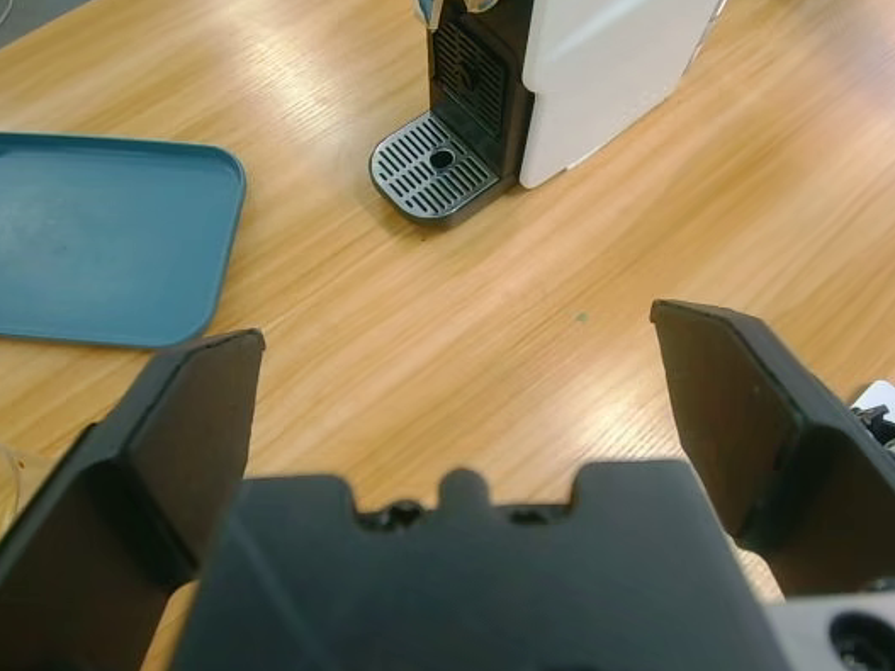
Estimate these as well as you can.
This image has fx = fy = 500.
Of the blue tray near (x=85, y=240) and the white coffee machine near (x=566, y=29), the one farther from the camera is the blue tray.
